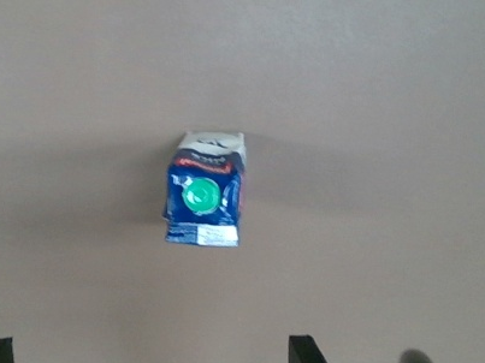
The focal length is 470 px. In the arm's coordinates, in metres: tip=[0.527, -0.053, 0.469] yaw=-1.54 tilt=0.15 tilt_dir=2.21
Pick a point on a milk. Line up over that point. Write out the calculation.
Milk: at (203, 191)
Where the gripper would land: (204, 180)
Error right in the image ≈ 0.000 m
Error up in the image ≈ -0.010 m
Image right, in the arm's axes = (cos(yaw), sin(yaw)) = (cos(-1.54), sin(-1.54)) = (0.031, -1.000)
Image up, in the arm's axes = (-sin(yaw), cos(yaw)) = (1.000, 0.031)
Move = error right * image right + error up * image up = 0.000 * (0.031, -1.000) + (-0.010) * (1.000, 0.031) = (-0.010, 0.000) m
Target = tip + move = (0.527, -0.053) + (-0.010, 0.000) = (0.517, -0.053) m
Length of the move = sqrt((-0.010)^2 + 0.000^2) = 0.010 m
Already lined up (within 0.02 m)? 0.010 < 0.02, so yes
